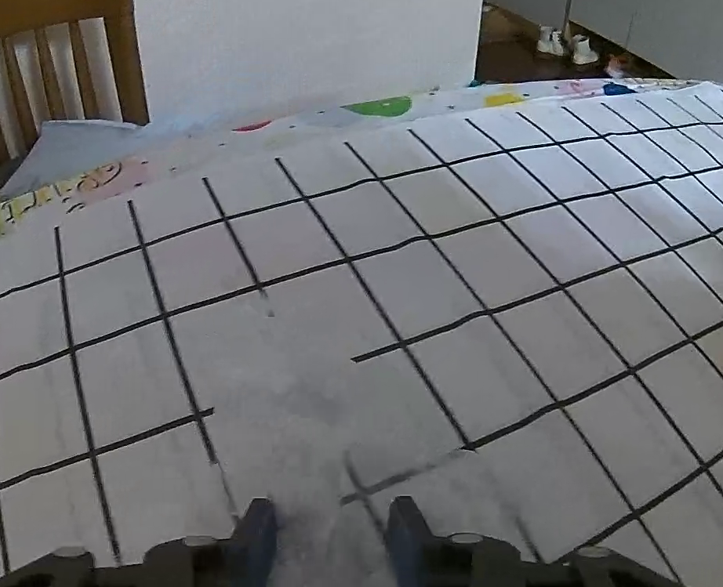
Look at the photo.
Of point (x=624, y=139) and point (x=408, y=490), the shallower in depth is point (x=408, y=490).
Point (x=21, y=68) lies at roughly 28 inches from the camera.
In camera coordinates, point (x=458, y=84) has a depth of 50 inches.
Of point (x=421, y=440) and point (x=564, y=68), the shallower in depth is point (x=421, y=440).
